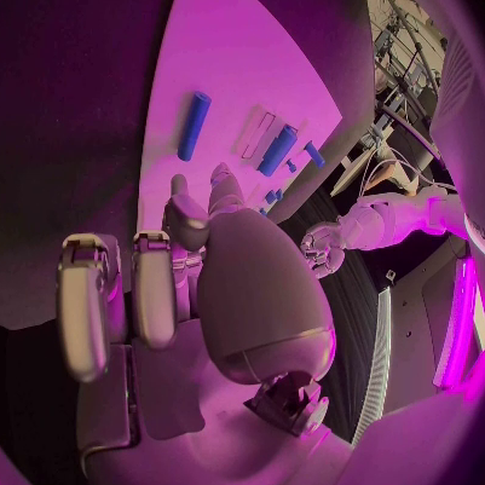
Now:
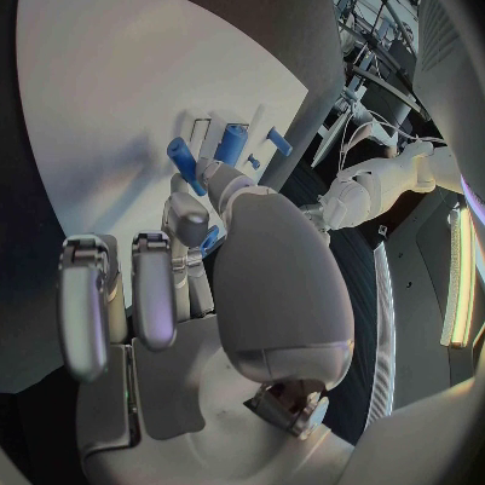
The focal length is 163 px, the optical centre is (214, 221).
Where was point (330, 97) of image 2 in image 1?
[359, 129]
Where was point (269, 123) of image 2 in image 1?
[308, 136]
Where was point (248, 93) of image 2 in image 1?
[300, 106]
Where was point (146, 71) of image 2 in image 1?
[246, 63]
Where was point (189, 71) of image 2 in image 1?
[269, 75]
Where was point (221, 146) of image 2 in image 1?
[277, 141]
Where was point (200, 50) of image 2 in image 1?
[279, 62]
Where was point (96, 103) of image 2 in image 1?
[210, 68]
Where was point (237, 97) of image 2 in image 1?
[292, 106]
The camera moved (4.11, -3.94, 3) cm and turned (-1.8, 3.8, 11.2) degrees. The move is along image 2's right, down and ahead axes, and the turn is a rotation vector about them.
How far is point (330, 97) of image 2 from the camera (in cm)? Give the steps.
In image 1: (359, 129)
Lens distortion: too large to triangulate
Depth ≈ 40.2 cm
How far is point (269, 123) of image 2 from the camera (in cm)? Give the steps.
In image 1: (308, 136)
Lens distortion: too large to triangulate
Depth ≈ 23.2 cm
